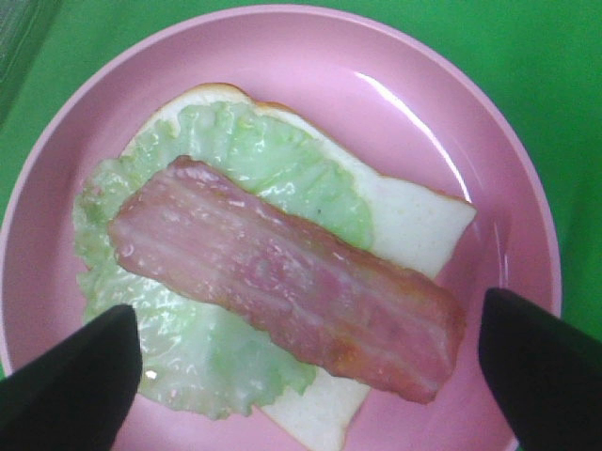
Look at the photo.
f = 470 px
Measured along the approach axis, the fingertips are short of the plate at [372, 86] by 10.5 centimetres.
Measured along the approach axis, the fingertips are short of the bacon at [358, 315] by 4.2 centimetres.
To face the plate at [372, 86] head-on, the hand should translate 3.3 centimetres right and 4.9 centimetres up.
